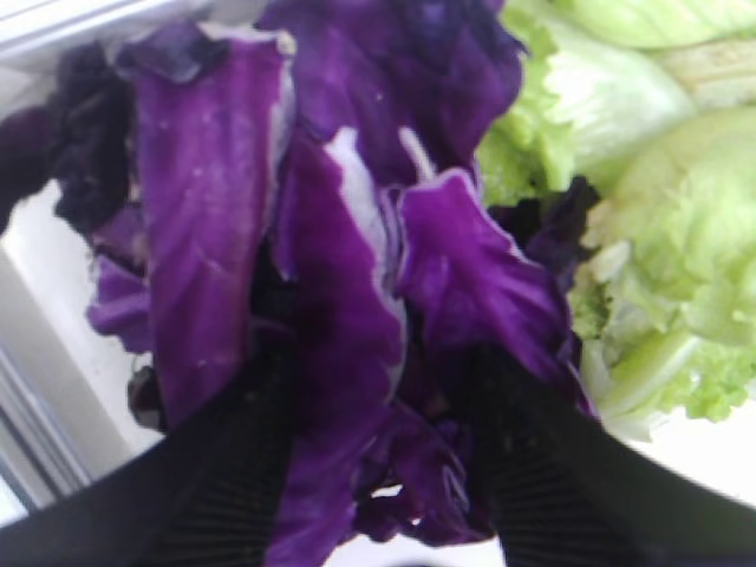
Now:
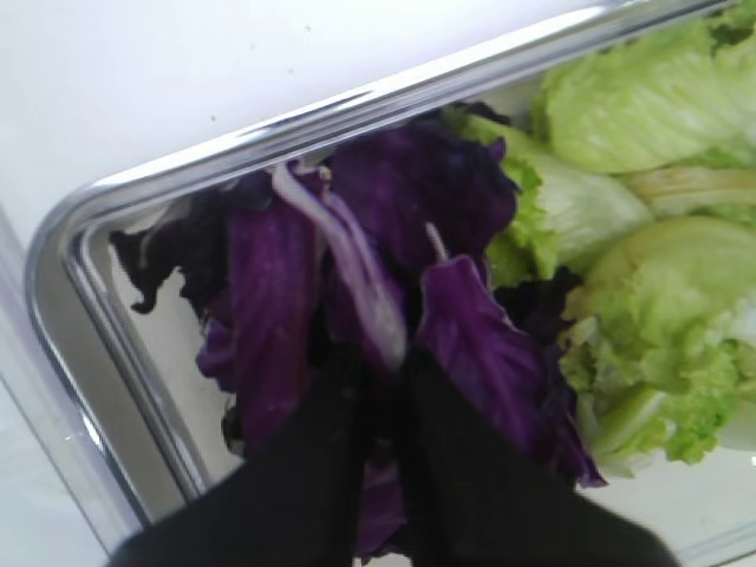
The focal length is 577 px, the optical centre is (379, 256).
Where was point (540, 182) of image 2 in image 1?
[555, 49]
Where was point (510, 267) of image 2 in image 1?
[507, 179]
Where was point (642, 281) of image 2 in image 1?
[691, 192]
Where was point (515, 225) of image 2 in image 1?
[518, 112]
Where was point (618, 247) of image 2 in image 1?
[656, 146]
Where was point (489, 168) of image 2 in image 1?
[482, 21]
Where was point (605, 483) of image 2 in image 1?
hidden
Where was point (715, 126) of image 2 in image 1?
out of view
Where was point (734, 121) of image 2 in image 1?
out of view
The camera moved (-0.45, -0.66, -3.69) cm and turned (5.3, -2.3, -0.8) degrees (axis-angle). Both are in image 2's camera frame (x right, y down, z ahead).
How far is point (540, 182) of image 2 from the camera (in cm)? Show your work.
In image 1: (555, 49)
Lens distortion: small
With the camera's turn undone = (555, 49) rotated by (-5.3, 2.3, 0.8) degrees = (578, 108)
Shift in y = 108 - 182 = -74 px
Pixels from centre = 108 - 256 = -148 px
Depth = (focal length * move down - pixels from centre * move ahead) / shift = (577 * (-0.66) - (-148) * (-3.69)) / (-74) = (-380.82 - 546.12) / (-74) = -926.94 / (-74) = 12.5 cm
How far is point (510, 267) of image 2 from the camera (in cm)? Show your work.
In image 1: (507, 179)
Lens distortion: small
With the camera's turn undone = (507, 179) rotated by (-5.3, 2.3, 0.8) degrees = (531, 234)
Shift in y = 234 - 267 = -33 px
Pixels from centre = 234 - 256 = -22 px
Depth = (focal length * move down - pixels from centre * move ahead) / shift = (577 * (-0.66) - (-22) * (-3.69)) / (-33) = (-380.82 - 81.18) / (-33) = -462 / (-33) = 14.0 cm
